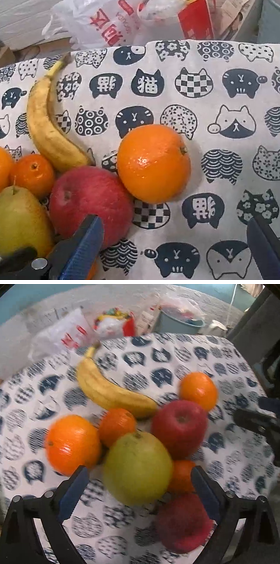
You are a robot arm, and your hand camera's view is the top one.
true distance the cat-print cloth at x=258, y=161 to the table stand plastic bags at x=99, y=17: 59.7 centimetres
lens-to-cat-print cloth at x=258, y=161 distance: 19.4 centimetres
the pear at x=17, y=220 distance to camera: 15.5 centimetres
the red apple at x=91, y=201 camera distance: 15.6 centimetres
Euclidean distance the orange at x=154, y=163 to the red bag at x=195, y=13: 49.1 centimetres
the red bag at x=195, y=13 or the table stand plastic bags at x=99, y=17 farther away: The table stand plastic bags
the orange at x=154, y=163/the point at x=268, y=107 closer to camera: The orange at x=154, y=163
